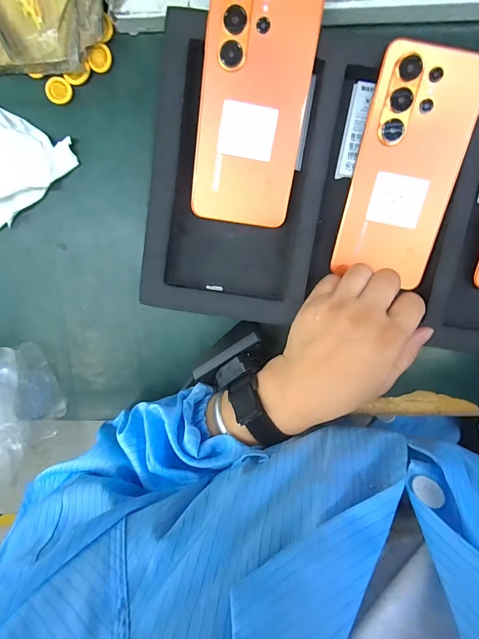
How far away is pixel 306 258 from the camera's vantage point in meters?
0.284

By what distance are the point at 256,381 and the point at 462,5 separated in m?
0.320

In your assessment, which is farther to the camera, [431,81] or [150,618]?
[431,81]

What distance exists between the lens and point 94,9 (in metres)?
0.273

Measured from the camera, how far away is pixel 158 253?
28.8 cm

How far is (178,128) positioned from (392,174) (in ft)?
0.551

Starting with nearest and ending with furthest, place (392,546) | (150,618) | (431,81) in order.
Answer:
1. (150,618)
2. (392,546)
3. (431,81)

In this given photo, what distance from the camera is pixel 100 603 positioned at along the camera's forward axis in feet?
0.559

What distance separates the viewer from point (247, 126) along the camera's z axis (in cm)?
26.7

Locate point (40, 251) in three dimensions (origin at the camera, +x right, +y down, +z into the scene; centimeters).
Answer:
(-18.0, -6.1, 31.9)

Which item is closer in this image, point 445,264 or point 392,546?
point 392,546

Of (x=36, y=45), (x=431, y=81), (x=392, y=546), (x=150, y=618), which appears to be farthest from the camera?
(x=36, y=45)

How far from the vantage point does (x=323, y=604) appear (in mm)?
159

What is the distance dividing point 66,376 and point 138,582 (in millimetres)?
207

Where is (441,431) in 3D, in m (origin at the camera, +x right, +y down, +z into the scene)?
(0.226, 0.126, 0.396)

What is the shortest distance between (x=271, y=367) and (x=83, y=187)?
0.733 ft

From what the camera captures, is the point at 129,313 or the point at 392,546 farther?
the point at 129,313

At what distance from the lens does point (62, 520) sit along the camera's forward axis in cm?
23.3

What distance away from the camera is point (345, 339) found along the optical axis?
0.825 ft

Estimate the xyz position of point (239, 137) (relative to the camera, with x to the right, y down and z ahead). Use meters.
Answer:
(0.000, -0.138, 0.270)

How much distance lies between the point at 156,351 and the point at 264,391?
121 millimetres

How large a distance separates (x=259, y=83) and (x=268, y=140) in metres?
0.038

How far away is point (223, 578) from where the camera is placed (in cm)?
17.2
